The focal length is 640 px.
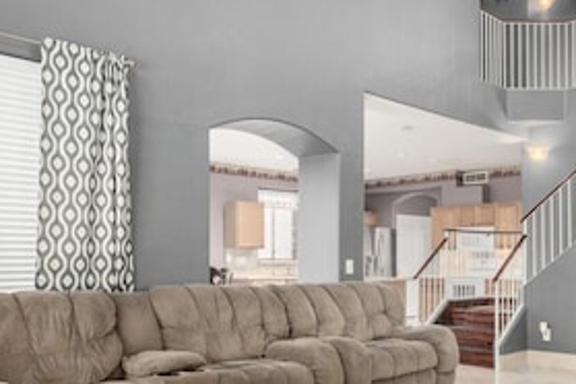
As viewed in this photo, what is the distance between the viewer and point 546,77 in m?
8.25

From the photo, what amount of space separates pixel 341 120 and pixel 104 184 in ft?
7.71

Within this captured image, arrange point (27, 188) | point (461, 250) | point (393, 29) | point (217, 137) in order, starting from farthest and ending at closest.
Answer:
1. point (461, 250)
2. point (217, 137)
3. point (393, 29)
4. point (27, 188)

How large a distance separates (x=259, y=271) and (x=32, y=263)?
762 centimetres

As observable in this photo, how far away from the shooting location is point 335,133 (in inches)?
235

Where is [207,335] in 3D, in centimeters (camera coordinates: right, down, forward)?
(-52, 98, 444)

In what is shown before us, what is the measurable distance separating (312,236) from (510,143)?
12.0 feet

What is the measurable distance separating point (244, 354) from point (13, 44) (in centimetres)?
238

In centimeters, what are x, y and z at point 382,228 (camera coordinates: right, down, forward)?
(212, 80, 1401)

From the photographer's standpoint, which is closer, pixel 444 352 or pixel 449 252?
pixel 444 352

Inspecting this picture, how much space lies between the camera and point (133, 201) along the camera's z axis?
472 cm

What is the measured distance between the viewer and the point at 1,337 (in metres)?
3.71

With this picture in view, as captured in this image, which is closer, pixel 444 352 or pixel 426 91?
pixel 444 352

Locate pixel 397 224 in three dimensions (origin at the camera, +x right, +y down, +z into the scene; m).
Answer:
(2.41, 0.70, 13.82)

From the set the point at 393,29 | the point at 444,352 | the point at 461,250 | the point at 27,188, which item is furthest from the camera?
the point at 461,250

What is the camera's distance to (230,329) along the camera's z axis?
4.57 metres

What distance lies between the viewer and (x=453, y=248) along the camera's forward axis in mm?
11585

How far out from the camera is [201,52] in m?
5.13

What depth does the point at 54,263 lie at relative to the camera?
4267mm

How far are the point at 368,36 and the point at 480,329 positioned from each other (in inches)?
137

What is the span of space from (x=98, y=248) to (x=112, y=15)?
5.10 ft

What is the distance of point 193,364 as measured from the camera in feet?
13.1

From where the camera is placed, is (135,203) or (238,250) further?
(238,250)
